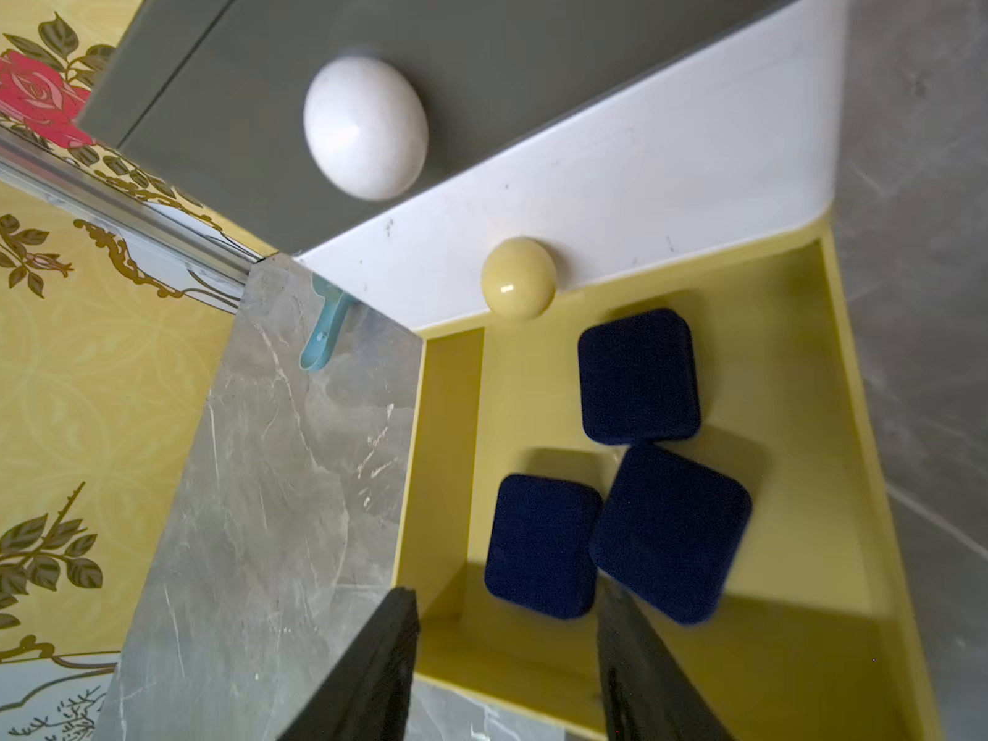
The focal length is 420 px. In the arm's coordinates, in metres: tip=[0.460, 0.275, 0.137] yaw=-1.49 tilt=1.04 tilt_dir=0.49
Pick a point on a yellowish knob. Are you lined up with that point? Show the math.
Yellowish knob: at (517, 278)
Where the gripper would land if lowered vertically: (659, 601)
Offset right in the picture ~ -0.003 m
Offset up in the picture ~ 0.097 m
Picture right, in the arm's axes = (cos(yaw), sin(yaw)) = (cos(-1.49), sin(-1.49)) = (0.081, -0.997)
Picture up, in the arm's axes = (-sin(yaw), cos(yaw)) = (0.997, 0.081)
Move = offset right * picture right + offset up * picture up = -0.003 * (0.081, -0.997) + 0.097 * (0.997, 0.081) = (0.096, 0.011) m
New position = tip + move = (0.460, 0.275) + (0.096, 0.011) = (0.556, 0.286) m
Distance to move = sqrt(0.096**2 + 0.011**2) = 0.097 m
Lined up (within 0.02 m)? 0.097 >= 0.02, so no
